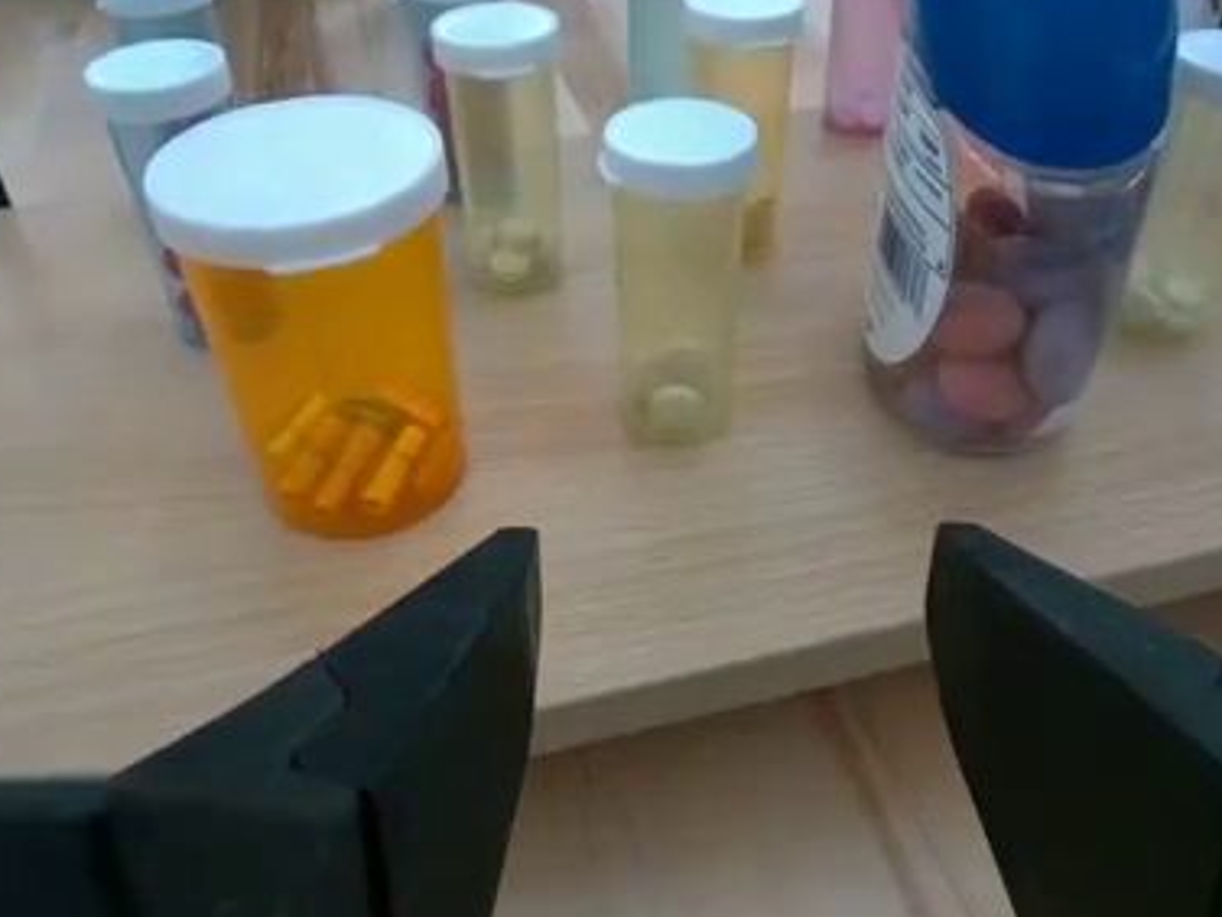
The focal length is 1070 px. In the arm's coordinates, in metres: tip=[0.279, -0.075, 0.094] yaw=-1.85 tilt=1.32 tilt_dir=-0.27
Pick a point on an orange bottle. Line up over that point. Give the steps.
Orange bottle: pixel (320, 313)
Where the gripper would land: (725, 891)
Offset right in the image ≈ -0.060 m
Offset up in the image ≈ 0.062 m
Image right, in the arm's axes = (cos(yaw), sin(yaw)) = (cos(-1.85), sin(-1.85)) = (-0.276, -0.961)
Image up, in the arm's axes = (-sin(yaw), cos(yaw)) = (0.961, -0.276)
Move = offset right × image right + offset up × image up = -0.060 × (-0.276, -0.961) + 0.062 × (0.961, -0.276) = (0.076, 0.041) m
Target = tip + move = (0.279, -0.075) + (0.076, 0.041) = (0.355, -0.034) m
Distance to move = √(0.076² + 0.041²) = 0.086 m
Already lined up (within 0.02 m)? 0.086 ≥ 0.02, so no
